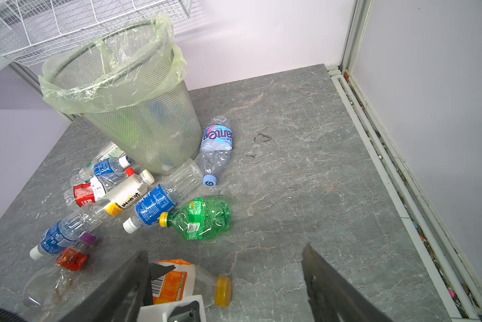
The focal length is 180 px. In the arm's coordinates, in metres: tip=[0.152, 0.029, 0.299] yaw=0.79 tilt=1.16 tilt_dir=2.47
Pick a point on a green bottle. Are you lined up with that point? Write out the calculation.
Green bottle: pixel (201, 219)
Spot straight below the gripper: (266, 298)
Offset right in the picture ≈ -0.115 m
Offset up in the picture ≈ 0.129 m
Picture right, in the arm's axes = (cos(yaw), sin(yaw)) = (cos(0.79), sin(0.79)) = (0.704, 0.710)
Picture up, in the arm's axes = (-sin(yaw), cos(yaw)) = (-0.710, 0.704)
Move = offset right × picture right + offset up × picture up = -0.115 × (0.704, 0.710) + 0.129 × (-0.710, 0.704) = (-0.173, 0.009) m
Goal = tip + move = (0.152, 0.029) + (-0.173, 0.009) = (-0.021, 0.038) m
Distance to move = √((-0.173)² + 0.009²) = 0.173 m
Lined up (within 0.02 m)? 0.173 ≥ 0.02, so no
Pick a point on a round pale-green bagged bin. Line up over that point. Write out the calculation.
Round pale-green bagged bin: pixel (116, 81)
Spot straight below the gripper: (266, 298)
Offset right in the picture ≈ -0.176 m
Offset up in the picture ≈ 0.250 m
Picture right, in the arm's axes = (cos(yaw), sin(yaw)) = (cos(0.79), sin(0.79)) = (0.704, 0.710)
Picture up, in the arm's axes = (-sin(yaw), cos(yaw)) = (-0.710, 0.704)
Move = offset right × picture right + offset up × picture up = -0.176 × (0.704, 0.710) + 0.250 × (-0.710, 0.704) = (-0.301, 0.051) m
Goal = tip + move = (0.152, 0.029) + (-0.301, 0.051) = (-0.149, 0.080) m
Distance to move = √((-0.301)² + 0.051²) = 0.305 m
Already lined up (within 0.02 m)? 0.305 ≥ 0.02, so no
